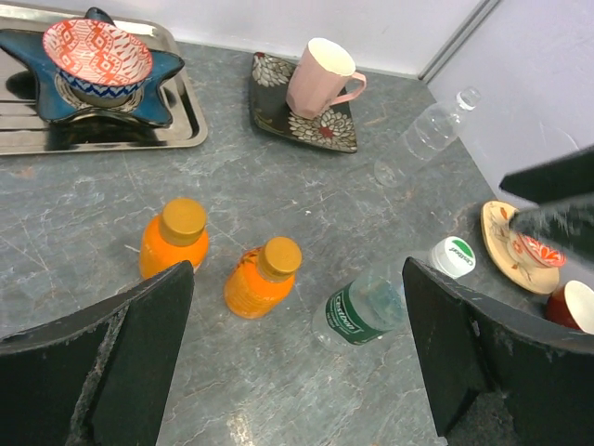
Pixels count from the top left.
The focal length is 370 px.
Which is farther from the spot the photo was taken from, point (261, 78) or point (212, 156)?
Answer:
point (261, 78)
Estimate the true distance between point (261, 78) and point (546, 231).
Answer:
53.5cm
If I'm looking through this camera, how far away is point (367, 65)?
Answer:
86.7cm
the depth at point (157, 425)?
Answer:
11.3cm
